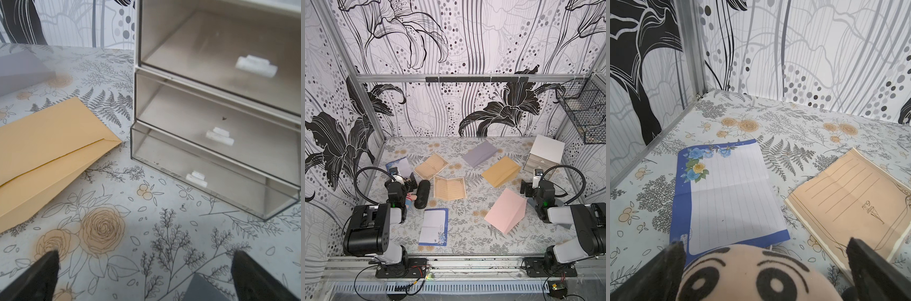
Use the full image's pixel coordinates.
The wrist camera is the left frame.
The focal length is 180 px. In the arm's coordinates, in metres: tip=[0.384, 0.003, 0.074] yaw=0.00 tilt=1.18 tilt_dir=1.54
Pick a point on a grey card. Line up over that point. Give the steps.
Grey card: pixel (205, 298)
Going straight down, the gripper lands at: (140, 281)
Offset right in the picture: about 0.049 m
Offset up in the picture: about -0.010 m
Picture right, in the arm's axes = (cos(yaw), sin(yaw)) = (cos(0.00), sin(0.00)) = (1.000, 0.000)
Picture up, in the arm's axes = (-sin(yaw), cos(yaw)) = (0.000, 1.000)
Move = offset right * picture right + offset up * picture up = 0.049 * (1.000, 0.000) + (-0.010) * (0.000, 1.000) = (0.049, -0.010) m
Target = tip + move = (0.384, 0.003) + (0.049, -0.010) = (0.433, -0.007) m
Length of the move = sqrt(0.049^2 + (-0.010)^2) = 0.050 m
Lined up before moving (within 0.02 m)? 0.050 >= 0.02, so no
